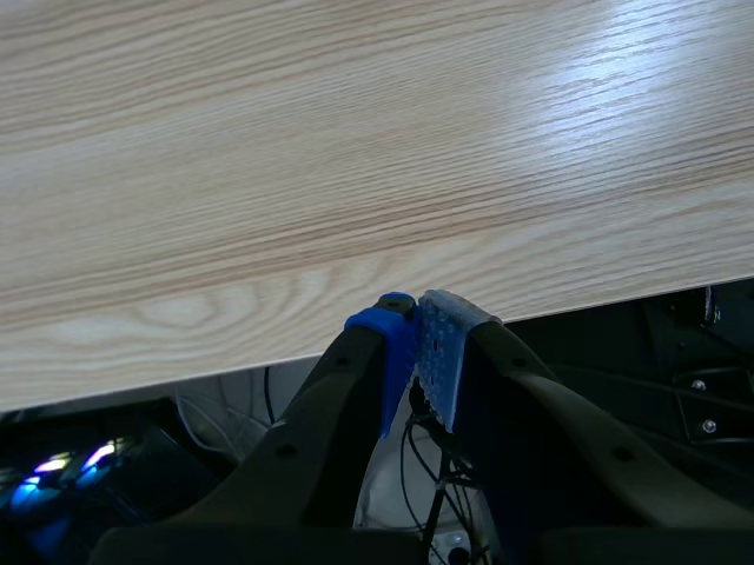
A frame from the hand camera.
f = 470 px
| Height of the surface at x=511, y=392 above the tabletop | 3.5in. |
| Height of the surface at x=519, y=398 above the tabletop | 3.6in. |
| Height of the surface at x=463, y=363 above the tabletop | 2.9in. |
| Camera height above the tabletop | 7.1in. |
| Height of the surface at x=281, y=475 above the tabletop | 4.6in. |
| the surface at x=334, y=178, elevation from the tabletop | 0.0in. |
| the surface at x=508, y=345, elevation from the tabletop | 3.2in. |
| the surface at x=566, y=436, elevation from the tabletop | 4.1in. |
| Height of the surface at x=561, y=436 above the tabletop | 4.0in. |
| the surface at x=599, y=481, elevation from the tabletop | 4.4in. |
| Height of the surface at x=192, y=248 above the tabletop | 0.0in. |
